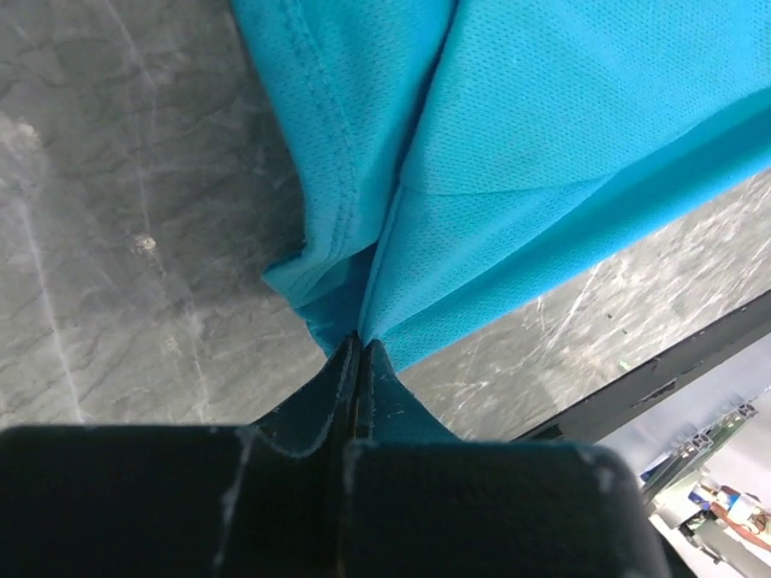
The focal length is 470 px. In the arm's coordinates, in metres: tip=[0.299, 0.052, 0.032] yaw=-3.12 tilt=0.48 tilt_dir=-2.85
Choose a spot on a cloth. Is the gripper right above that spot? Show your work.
Cloth: pixel (483, 145)
Where the gripper would land: (349, 321)
Offset right in the image ≈ 0.043 m
Offset up in the image ≈ 0.054 m
Image right, in the arm's axes = (cos(yaw), sin(yaw)) = (cos(-3.12), sin(-3.12)) = (-1.000, -0.022)
Image up, in the arm's axes = (-sin(yaw), cos(yaw)) = (0.022, -1.000)
Move = offset right × image right + offset up × image up = 0.043 × (-1.000, -0.022) + 0.054 × (0.022, -1.000) = (-0.042, -0.055) m
New position = tip + move = (0.299, 0.052) + (-0.042, -0.055) = (0.257, -0.003) m
Distance to move = √((-0.042)² + (-0.055)²) = 0.069 m
Lined up (within 0.02 m)? 0.069 ≥ 0.02, so no
